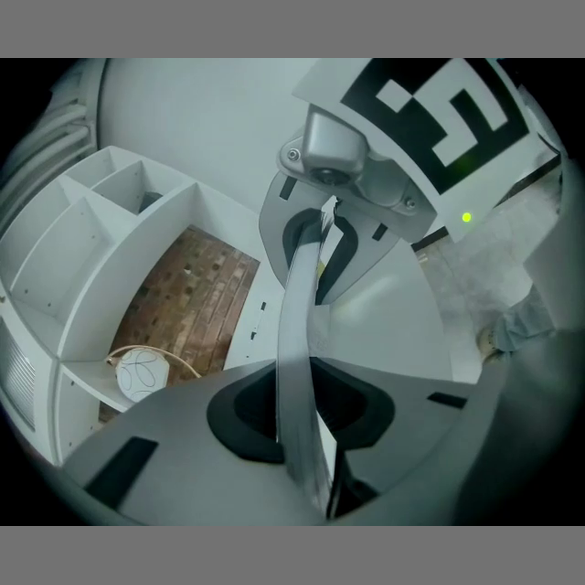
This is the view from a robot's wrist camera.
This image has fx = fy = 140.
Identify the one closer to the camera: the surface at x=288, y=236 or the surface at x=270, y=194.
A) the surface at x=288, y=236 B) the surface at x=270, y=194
B
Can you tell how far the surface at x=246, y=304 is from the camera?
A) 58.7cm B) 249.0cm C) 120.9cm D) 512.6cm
A
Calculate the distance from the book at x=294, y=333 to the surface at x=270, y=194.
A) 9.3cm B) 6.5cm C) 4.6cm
A
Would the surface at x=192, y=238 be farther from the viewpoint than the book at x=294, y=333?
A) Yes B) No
A
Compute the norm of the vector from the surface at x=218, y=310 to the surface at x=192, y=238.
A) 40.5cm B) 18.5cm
A
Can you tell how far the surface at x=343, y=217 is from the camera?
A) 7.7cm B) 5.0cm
A
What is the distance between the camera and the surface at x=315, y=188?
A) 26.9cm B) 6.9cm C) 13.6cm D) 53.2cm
B
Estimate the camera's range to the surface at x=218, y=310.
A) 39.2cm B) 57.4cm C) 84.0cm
B
